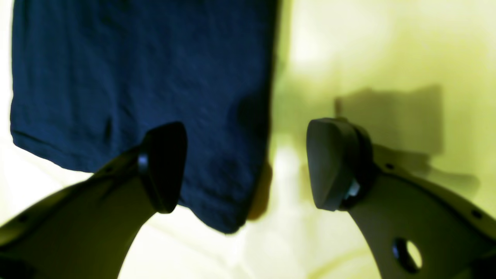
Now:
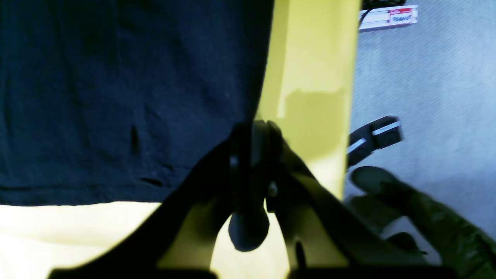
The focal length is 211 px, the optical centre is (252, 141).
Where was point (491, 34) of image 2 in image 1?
out of view
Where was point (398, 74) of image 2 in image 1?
out of view
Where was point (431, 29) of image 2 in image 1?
out of view
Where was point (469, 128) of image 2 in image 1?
out of view
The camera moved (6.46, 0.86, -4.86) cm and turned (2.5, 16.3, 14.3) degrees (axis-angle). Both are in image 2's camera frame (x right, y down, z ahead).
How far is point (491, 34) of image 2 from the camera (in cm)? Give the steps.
In image 1: out of view, so can't triangulate
Estimated depth ≈ 75.1 cm
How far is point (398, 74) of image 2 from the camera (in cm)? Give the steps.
In image 1: out of view, so can't triangulate
Estimated depth ≈ 80.7 cm
